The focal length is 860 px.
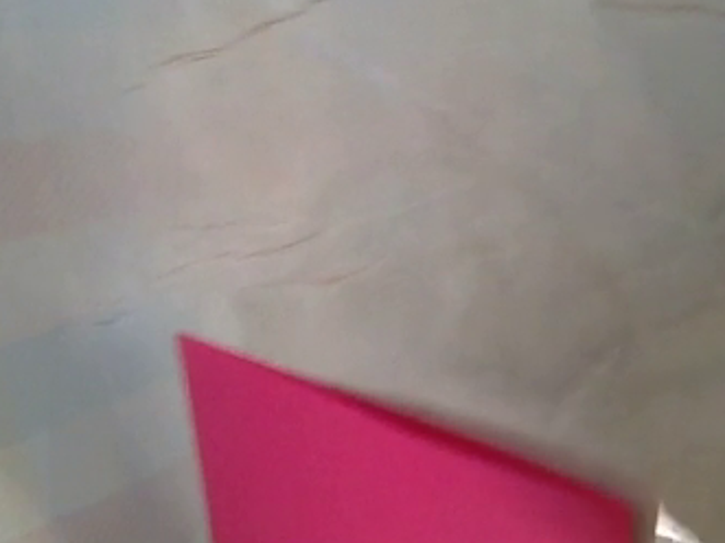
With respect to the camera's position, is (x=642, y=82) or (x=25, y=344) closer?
(x=642, y=82)

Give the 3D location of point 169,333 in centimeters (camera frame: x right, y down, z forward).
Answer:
(-3.7, 1.2, 16.3)

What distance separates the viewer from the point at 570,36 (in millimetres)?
87

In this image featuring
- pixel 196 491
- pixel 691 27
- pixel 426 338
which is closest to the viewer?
pixel 691 27

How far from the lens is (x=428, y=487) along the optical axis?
0.120 metres

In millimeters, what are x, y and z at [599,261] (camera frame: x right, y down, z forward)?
(25, -1, 92)

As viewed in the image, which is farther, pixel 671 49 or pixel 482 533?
pixel 482 533

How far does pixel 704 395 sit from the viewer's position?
0.284 ft

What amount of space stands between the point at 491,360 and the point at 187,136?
0.066 meters

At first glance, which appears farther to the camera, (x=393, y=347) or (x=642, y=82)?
(x=393, y=347)

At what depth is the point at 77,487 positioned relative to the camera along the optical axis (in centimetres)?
22.0

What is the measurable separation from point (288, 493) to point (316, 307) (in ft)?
0.127

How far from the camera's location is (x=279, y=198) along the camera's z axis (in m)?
0.128

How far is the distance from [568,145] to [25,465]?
0.208 meters

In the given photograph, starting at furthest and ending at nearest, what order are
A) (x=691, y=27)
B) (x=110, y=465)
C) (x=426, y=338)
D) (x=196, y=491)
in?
(x=110, y=465), (x=196, y=491), (x=426, y=338), (x=691, y=27)

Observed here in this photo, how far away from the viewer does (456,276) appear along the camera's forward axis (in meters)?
0.107

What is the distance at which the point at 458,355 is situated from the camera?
0.110 metres

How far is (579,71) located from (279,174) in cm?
5.2

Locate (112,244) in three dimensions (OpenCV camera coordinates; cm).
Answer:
(-4.9, -0.5, 17.0)

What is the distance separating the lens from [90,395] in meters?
0.198

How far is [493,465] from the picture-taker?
0.360 feet

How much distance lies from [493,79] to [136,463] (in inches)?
5.15

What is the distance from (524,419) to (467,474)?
0.014 meters
